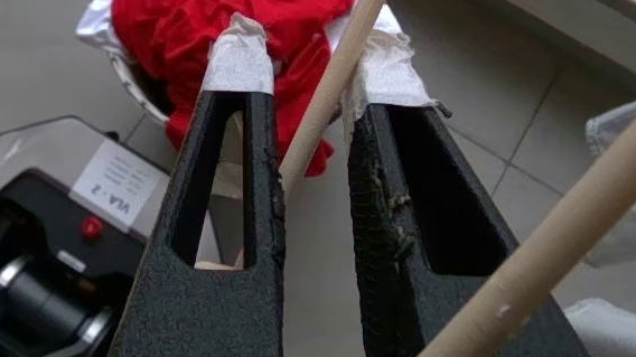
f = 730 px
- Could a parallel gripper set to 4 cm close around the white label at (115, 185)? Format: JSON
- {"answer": false}
